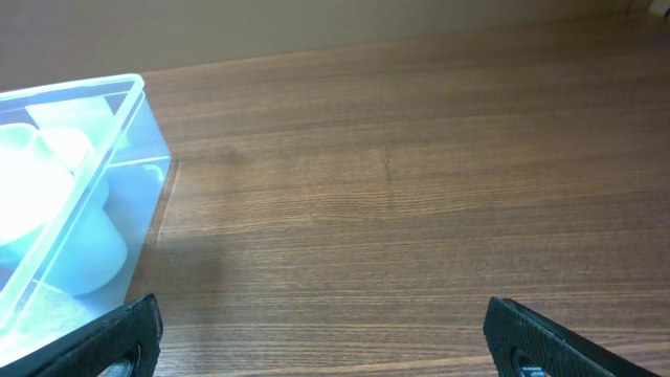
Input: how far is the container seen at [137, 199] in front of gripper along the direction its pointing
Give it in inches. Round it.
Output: about 8 inches
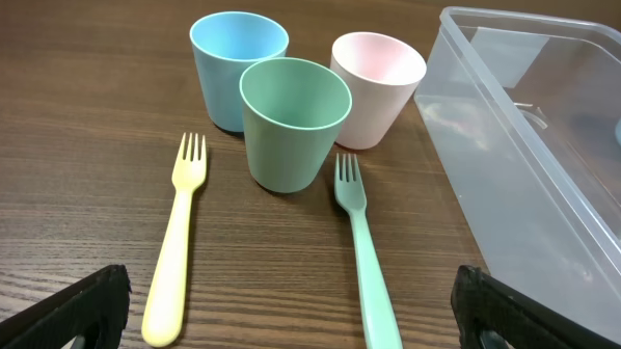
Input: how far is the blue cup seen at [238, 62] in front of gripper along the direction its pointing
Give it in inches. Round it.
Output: about 7 inches
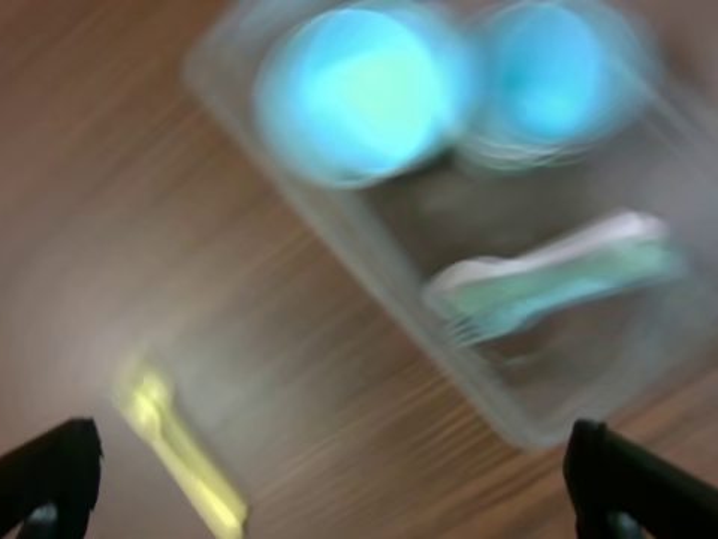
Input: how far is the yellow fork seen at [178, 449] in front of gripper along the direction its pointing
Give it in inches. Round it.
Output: about 9 inches
